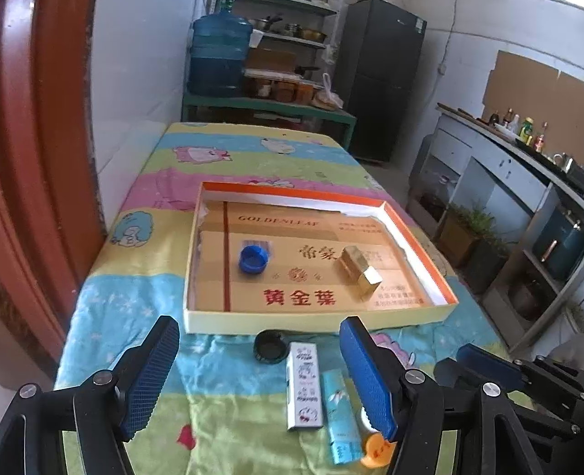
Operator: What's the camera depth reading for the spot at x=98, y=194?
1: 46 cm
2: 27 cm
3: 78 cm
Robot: 2
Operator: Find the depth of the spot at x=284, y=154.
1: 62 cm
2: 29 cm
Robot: 1
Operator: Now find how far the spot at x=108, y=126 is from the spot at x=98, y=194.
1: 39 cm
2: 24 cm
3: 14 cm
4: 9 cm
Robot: 4
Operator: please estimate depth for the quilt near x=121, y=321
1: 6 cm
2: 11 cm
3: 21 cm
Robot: 3
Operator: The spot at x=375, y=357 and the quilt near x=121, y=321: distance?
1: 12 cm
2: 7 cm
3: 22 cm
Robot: 3
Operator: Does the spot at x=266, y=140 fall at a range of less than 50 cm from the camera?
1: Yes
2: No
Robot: 2
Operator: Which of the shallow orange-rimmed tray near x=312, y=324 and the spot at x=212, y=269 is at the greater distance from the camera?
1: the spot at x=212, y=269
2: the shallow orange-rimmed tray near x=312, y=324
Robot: 1
